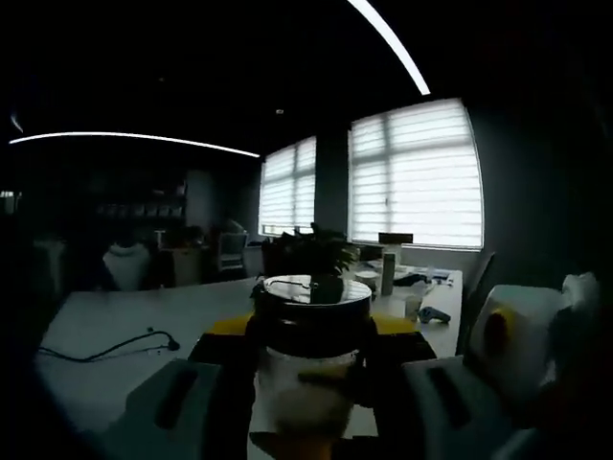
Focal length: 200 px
[request] Please report the distance between the lens and the spot at (318, 174).
[reply] roughly 10 ft
[request] Which is nearer to us in this shot, the spot at (340, 287) or the spot at (232, 236)?
[reply] the spot at (340, 287)
[request] What's the distance to the spot at (379, 185) from the camera position?
[reply] roughly 8 ft
